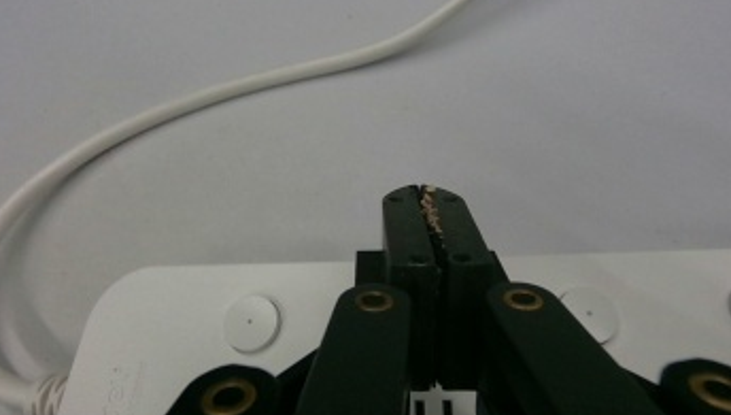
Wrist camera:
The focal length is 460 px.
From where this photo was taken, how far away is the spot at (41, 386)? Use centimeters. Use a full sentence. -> The depth of the spot at (41, 386) is 13.0cm.
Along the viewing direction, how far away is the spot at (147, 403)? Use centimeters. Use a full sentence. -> The estimated depth of the spot at (147, 403) from the camera is 11.4cm.
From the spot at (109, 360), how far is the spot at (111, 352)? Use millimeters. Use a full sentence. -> The 3D distance between the spot at (109, 360) and the spot at (111, 352) comes to 2mm.
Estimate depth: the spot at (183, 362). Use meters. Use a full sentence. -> From the lens, the spot at (183, 362) is about 0.118m away.
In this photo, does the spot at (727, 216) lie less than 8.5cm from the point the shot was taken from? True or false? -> False.
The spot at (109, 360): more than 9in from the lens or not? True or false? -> False.
